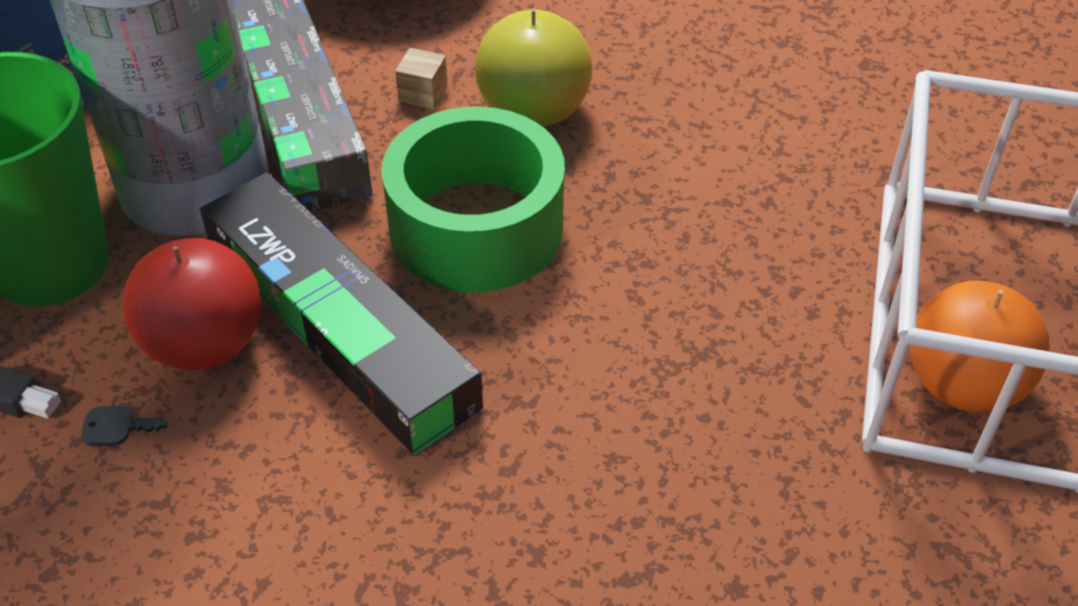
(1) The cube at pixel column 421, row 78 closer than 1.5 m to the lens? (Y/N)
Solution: Y.
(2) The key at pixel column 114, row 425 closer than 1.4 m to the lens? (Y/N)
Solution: Y.
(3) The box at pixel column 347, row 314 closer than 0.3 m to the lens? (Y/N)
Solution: N.
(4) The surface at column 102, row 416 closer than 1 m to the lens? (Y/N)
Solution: Y.
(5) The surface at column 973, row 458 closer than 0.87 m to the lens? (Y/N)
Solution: Y.
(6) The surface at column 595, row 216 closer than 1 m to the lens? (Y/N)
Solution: Y.
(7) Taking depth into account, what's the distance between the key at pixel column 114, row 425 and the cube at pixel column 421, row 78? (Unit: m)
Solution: 0.285 m.
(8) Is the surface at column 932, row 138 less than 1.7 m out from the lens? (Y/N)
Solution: Y.
